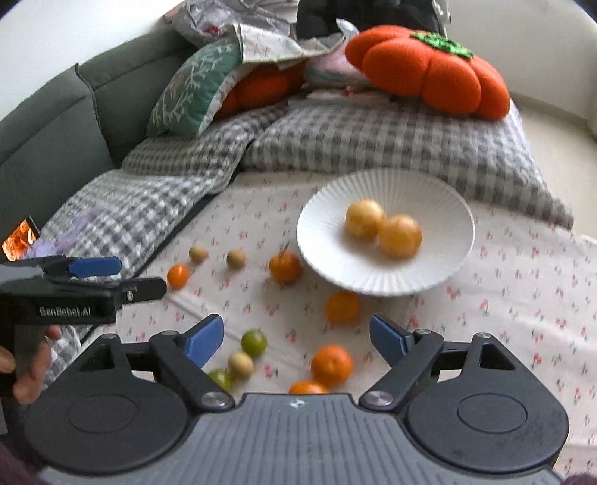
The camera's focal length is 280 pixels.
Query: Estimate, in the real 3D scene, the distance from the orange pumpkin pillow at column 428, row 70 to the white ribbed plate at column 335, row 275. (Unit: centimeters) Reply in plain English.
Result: The direct distance between the orange pumpkin pillow at column 428, row 70 and the white ribbed plate at column 335, row 275 works out to 40.2 cm.
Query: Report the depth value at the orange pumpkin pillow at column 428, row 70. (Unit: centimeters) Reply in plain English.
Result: Seen from the camera, the orange pumpkin pillow at column 428, row 70 lies at a depth of 36.6 cm.
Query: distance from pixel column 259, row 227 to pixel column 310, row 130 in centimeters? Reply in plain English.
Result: The real-world distance between pixel column 259, row 227 and pixel column 310, row 130 is approximately 20.7 cm.
